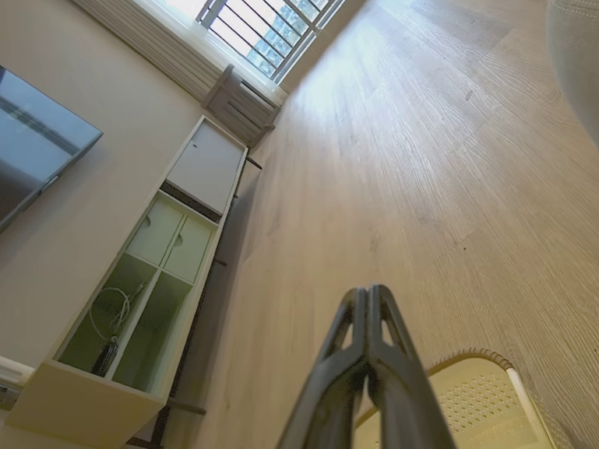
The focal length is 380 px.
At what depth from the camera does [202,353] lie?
5.758ft

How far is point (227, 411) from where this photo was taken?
4.133 feet

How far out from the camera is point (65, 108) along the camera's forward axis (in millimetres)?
2391

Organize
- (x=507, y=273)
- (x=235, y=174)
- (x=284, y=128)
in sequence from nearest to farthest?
(x=507, y=273), (x=235, y=174), (x=284, y=128)

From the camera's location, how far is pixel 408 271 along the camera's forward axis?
33.64 inches

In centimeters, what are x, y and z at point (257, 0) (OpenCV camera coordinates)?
(-36.6, -200.4, 356.4)

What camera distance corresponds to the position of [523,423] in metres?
0.422

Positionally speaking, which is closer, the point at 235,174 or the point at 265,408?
the point at 265,408

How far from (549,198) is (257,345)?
40.15 inches

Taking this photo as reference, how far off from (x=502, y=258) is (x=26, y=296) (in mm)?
1742

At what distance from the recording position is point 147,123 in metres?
2.963

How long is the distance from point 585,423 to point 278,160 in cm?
231.3

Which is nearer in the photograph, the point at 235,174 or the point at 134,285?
the point at 134,285

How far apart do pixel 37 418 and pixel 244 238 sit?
1.180m

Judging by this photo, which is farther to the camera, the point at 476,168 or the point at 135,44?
the point at 135,44

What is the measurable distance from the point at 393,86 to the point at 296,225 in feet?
2.332

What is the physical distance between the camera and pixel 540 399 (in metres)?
0.467

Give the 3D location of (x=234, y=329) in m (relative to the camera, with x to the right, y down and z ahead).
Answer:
(-0.252, 0.420, 1.585)

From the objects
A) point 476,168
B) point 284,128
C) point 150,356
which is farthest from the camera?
point 284,128

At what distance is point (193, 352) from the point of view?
1.881 m

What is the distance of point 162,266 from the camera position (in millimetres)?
1657

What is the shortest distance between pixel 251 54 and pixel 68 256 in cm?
266.7

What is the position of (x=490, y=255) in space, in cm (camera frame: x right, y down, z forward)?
(35.6, 5.8, 67.3)
